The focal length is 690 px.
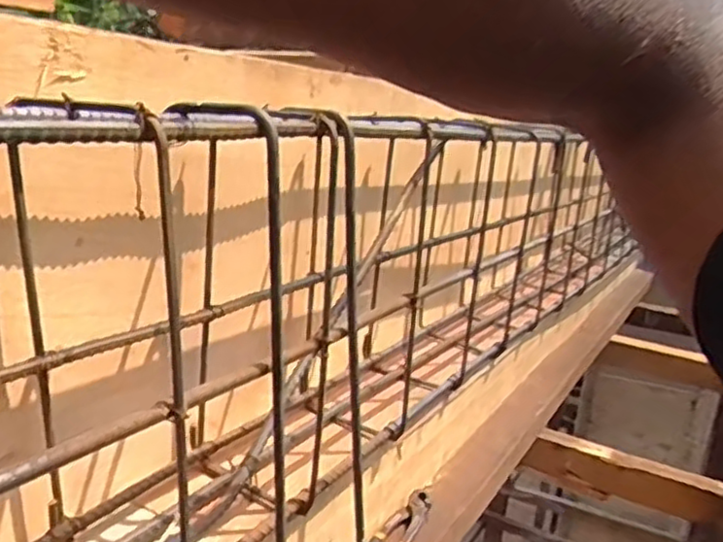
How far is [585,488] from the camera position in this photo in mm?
1209

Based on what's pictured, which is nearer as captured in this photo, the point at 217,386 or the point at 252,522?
the point at 217,386

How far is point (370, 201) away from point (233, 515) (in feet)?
1.659

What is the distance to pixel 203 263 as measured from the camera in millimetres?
648

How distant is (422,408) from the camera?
0.875 metres

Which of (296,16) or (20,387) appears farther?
(20,387)

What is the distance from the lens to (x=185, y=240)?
0.640 metres

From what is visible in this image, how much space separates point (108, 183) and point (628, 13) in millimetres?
426

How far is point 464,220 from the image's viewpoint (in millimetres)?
1268

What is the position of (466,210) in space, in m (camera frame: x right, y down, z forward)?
(0.188, -0.109, 1.266)

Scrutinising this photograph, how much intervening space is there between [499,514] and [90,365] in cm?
236.8

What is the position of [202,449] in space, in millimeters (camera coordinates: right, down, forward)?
(-157, 176, 670)

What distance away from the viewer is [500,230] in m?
1.434

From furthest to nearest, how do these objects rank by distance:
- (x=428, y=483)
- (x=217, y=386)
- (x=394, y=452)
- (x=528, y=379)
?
(x=528, y=379), (x=428, y=483), (x=394, y=452), (x=217, y=386)

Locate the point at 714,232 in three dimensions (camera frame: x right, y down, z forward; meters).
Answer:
(0.117, -0.013, 0.239)

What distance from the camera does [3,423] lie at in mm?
501

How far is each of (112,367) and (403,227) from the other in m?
0.567

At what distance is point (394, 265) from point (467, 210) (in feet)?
0.852

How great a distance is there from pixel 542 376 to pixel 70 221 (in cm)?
105.2

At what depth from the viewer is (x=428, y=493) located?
871 mm

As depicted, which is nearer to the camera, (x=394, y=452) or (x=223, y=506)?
(x=223, y=506)

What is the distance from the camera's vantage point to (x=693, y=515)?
113.2cm

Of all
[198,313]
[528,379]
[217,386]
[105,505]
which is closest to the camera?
[217,386]
